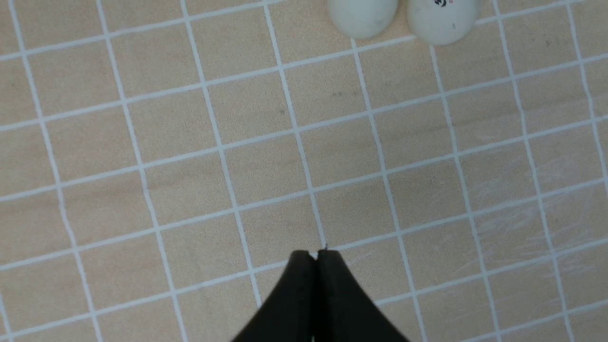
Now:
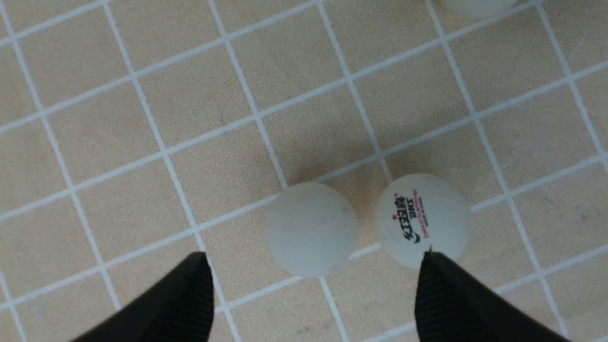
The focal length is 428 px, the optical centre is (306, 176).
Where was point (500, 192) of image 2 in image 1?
[494, 15]
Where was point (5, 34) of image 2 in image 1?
out of view
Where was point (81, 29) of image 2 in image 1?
out of view
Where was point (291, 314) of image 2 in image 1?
[331, 81]
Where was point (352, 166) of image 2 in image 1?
out of view
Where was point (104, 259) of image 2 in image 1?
[190, 15]
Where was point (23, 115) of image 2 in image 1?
out of view
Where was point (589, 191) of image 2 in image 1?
[554, 25]
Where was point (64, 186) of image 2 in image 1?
out of view
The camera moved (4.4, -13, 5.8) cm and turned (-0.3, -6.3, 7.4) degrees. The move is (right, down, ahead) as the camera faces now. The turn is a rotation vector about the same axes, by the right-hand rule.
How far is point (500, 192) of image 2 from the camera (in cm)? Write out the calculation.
Match in image 1: (494, 15)
Lens distortion: small
Corrected for the turn = (494, 15) rotated by (0.3, 6.3, -7.4) degrees = (529, -24)
Parallax in y = -24 − 192 = -216 px
Pixels from centre = -24 − 176 = -200 px
Depth = (focal length × move down − pixels from centre × move ahead) ÷ parallax = (428 × (-13) − (-200) × 5.8) ÷ (-216) = (-5564 − (-1160)) ÷ (-216) = -4404 ÷ (-216) = 20.4 cm
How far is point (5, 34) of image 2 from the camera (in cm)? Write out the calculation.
Match in image 1: out of view, so can't triangulate
Depth by eye ≈ 21.0 cm
